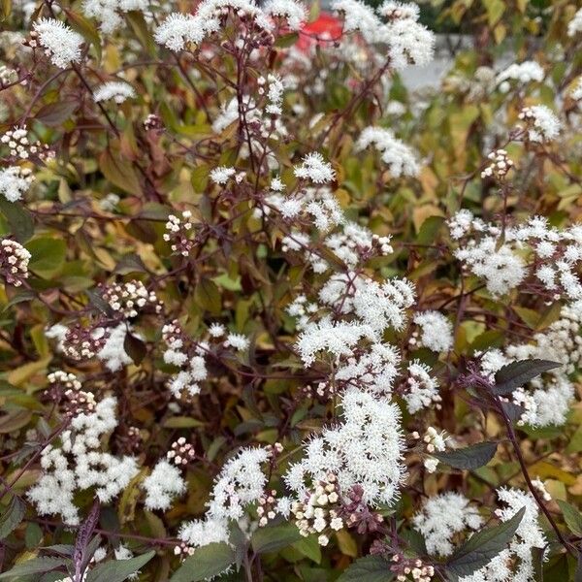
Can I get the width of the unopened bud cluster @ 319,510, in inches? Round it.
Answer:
1 in.
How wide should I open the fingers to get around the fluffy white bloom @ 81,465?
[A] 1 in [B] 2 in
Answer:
[B] 2 in
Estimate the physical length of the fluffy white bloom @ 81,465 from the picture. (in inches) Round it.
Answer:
3 in.
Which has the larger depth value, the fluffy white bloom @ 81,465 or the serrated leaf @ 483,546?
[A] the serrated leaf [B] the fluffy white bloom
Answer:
[B] the fluffy white bloom
